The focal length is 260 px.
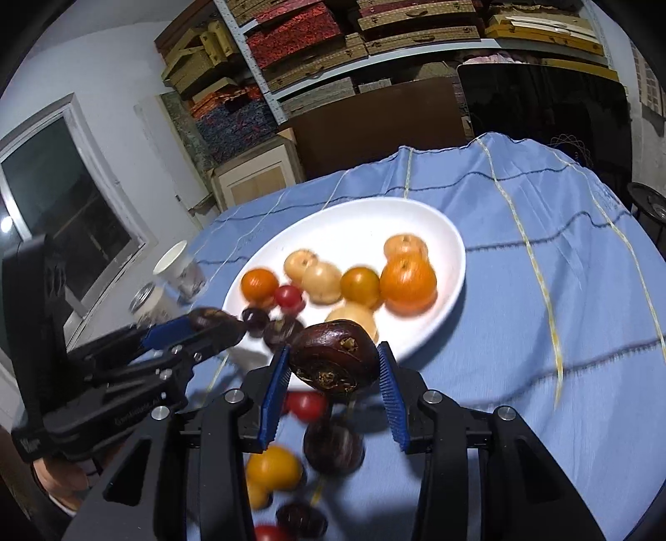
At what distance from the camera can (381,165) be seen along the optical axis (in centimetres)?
49.6

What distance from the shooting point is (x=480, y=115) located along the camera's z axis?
0.776 metres

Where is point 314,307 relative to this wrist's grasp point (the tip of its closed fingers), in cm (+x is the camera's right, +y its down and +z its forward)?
(-2.2, -1.3, 13.0)

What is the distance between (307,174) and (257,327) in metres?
1.214

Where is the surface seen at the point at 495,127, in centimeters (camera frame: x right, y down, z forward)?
(68.5, -66.8, 78.0)

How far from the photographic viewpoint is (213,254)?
0.485 meters

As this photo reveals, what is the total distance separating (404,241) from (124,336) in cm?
25.1

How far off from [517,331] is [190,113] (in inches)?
75.79

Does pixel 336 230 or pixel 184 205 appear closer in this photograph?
pixel 336 230

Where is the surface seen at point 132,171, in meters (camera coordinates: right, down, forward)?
(-1.115, -0.619, 0.976)

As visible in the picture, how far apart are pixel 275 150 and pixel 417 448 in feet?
4.588

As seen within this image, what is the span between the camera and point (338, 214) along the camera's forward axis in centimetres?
33.8

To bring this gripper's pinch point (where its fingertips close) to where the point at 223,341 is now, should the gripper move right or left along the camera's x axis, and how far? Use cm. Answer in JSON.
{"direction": "left", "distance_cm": 7.5}

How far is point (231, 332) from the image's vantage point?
0.161 m

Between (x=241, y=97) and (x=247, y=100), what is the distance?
55mm

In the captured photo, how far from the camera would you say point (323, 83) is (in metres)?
0.992

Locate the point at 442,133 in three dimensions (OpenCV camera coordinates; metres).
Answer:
(0.491, -0.683, 0.948)

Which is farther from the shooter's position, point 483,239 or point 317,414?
point 483,239

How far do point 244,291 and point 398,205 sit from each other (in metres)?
0.204

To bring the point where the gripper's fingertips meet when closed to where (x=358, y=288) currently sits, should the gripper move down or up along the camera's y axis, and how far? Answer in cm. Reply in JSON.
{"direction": "up", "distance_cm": 3.3}

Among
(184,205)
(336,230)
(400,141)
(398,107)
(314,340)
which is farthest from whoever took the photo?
(184,205)

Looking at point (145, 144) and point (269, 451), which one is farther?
point (145, 144)

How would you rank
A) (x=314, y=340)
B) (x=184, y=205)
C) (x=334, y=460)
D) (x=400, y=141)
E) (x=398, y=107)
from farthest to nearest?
(x=184, y=205), (x=400, y=141), (x=398, y=107), (x=334, y=460), (x=314, y=340)

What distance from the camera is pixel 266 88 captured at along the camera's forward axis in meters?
1.012

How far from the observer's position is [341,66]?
86.8cm

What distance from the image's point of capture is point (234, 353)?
0.213m

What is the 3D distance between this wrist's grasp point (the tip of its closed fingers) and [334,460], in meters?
0.072
